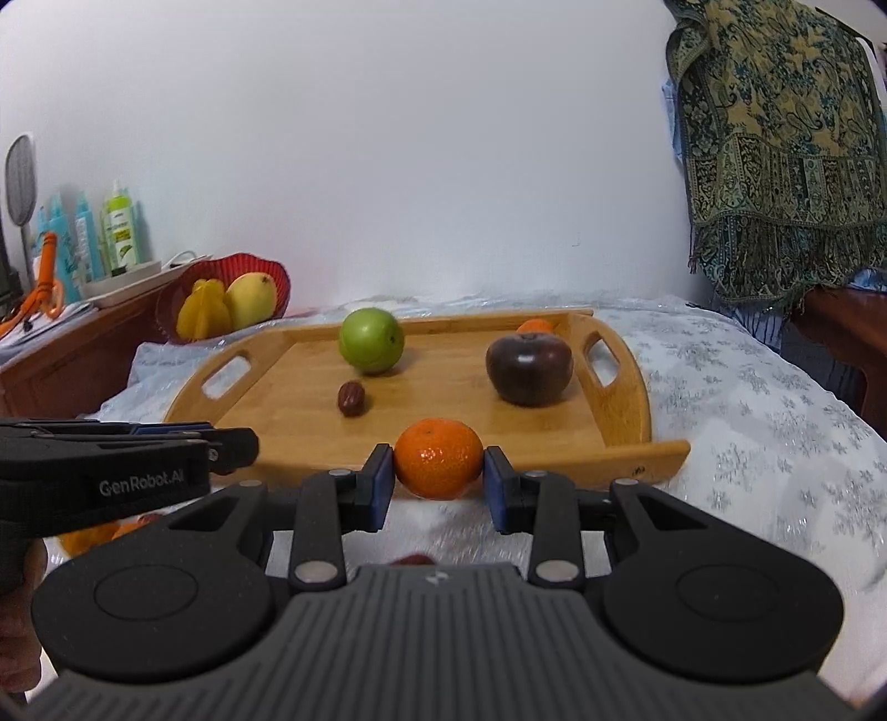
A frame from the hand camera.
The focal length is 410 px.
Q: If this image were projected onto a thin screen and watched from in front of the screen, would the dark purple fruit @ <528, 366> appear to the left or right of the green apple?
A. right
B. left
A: A.
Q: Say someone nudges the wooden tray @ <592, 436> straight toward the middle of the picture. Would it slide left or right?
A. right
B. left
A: B.
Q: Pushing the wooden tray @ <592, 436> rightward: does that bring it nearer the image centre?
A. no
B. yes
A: A.
